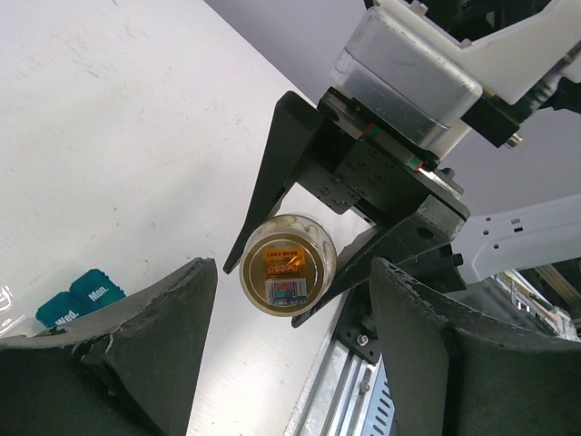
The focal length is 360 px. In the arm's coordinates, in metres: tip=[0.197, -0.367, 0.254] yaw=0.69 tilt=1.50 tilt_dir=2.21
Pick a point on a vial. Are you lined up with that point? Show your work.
Vial: at (289, 256)
Going straight down, the gripper lands at: (278, 274)
Error right in the picture ≈ 0.002 m
Error up in the picture ≈ 0.007 m
Picture right, in the arm's axes = (cos(yaw), sin(yaw)) = (cos(0.69), sin(0.69)) = (0.771, 0.637)
Picture up, in the arm's axes = (-sin(yaw), cos(yaw)) = (-0.637, 0.771)
Move = error right × picture right + error up × picture up = 0.002 × (0.771, 0.637) + 0.007 × (-0.637, 0.771) = (-0.003, 0.007) m
Target = tip + move = (0.197, -0.367) + (-0.003, 0.007) = (0.194, -0.360) m
Distance to move = √((-0.003)² + 0.007²) = 0.008 m
Lined up (within 0.02 m)? 0.008 < 0.02, so yes
